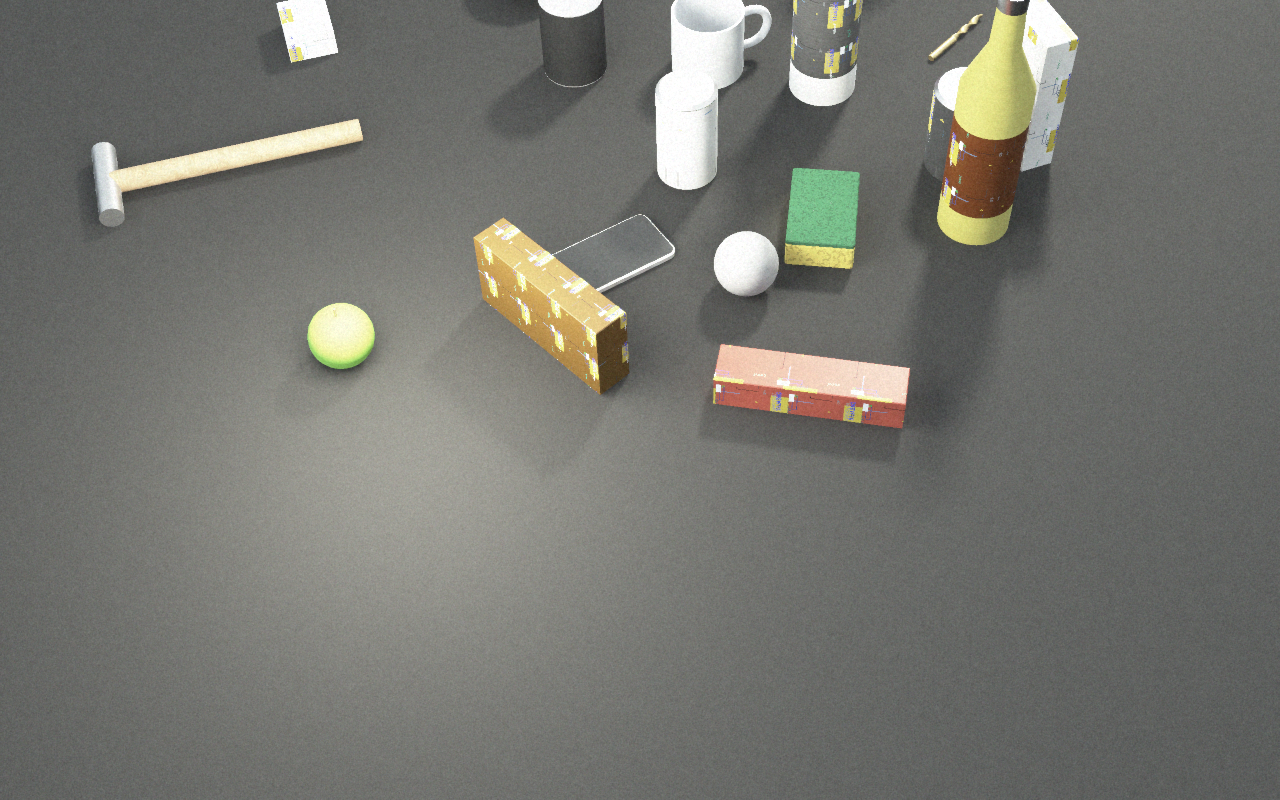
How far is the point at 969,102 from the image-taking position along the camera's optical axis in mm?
1599

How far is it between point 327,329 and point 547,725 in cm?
46.6

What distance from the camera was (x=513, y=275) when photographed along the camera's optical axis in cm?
161.4

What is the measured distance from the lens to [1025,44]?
170.7 centimetres

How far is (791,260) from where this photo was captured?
5.637 feet

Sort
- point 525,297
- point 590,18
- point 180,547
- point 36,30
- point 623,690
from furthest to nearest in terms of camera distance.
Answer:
point 36,30, point 590,18, point 525,297, point 180,547, point 623,690

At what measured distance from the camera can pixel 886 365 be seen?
1587 mm

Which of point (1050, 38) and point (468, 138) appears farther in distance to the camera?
point (468, 138)

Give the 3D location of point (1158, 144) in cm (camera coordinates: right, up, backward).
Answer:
(57.8, 28.5, -182.2)

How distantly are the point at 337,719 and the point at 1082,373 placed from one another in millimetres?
791

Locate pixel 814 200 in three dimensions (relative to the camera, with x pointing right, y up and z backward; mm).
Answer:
(185, 211, -1732)

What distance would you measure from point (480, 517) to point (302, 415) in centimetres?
22.3

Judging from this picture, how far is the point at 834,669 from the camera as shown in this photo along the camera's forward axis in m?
1.426

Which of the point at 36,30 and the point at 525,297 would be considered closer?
the point at 525,297

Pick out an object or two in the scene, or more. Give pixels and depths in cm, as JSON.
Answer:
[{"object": "box", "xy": [811, 386], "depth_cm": 157.3}]

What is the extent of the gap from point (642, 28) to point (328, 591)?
2.748 feet

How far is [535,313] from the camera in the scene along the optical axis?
5.336 feet

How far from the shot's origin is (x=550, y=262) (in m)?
1.609
